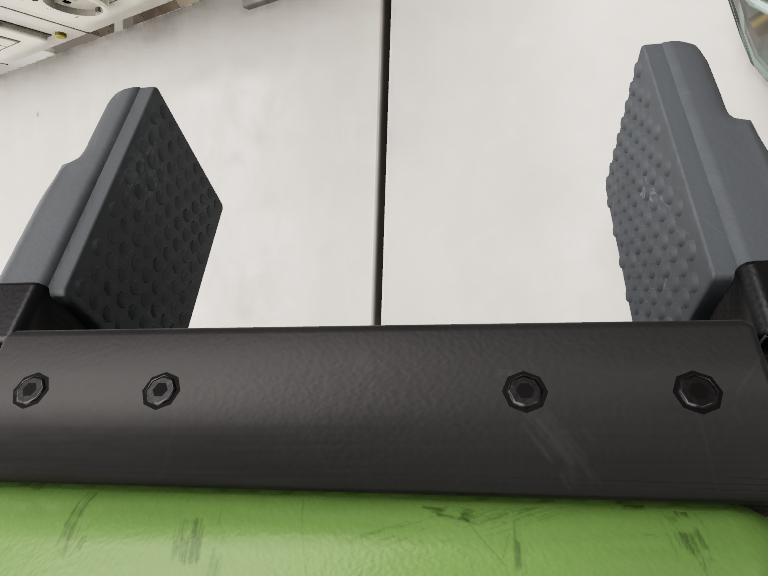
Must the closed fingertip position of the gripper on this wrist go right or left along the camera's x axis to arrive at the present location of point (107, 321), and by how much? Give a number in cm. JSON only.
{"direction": "left", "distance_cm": 5.1}

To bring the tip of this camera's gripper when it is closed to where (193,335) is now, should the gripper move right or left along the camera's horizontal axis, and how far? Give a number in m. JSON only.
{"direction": "left", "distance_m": 0.027}

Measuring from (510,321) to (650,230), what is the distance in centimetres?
19.7

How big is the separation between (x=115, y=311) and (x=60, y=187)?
0.081ft

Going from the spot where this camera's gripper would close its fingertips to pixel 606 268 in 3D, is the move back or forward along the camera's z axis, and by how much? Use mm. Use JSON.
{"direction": "forward", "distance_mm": 137}

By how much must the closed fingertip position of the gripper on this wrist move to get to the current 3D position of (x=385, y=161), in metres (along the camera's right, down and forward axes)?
(-0.002, -0.044, 0.219)

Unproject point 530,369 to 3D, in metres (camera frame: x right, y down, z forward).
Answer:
(0.017, 0.009, 0.064)

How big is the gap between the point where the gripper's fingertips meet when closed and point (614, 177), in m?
0.048

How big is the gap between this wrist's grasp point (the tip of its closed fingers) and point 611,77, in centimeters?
17.7

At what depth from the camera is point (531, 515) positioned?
0.057 metres

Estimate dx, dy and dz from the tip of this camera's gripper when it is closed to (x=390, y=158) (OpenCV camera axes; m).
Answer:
(0.001, -0.043, 0.207)

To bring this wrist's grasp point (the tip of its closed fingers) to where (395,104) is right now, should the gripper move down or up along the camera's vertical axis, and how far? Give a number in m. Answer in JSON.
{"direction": "up", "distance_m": 0.073}

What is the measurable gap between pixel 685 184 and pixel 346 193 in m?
0.282

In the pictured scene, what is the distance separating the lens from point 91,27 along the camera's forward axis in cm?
50.2

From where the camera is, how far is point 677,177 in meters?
0.088

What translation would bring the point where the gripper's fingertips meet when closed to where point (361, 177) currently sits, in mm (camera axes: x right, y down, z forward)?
(-16, -34, 221)

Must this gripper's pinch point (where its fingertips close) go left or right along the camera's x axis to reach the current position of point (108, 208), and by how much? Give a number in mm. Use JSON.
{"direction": "left", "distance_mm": 52}

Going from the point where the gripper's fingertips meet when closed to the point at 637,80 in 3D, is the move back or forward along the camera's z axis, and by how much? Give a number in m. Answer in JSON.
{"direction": "back", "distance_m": 0.020}

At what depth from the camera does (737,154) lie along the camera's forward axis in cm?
8.5

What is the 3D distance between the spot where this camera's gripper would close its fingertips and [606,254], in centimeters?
17.0
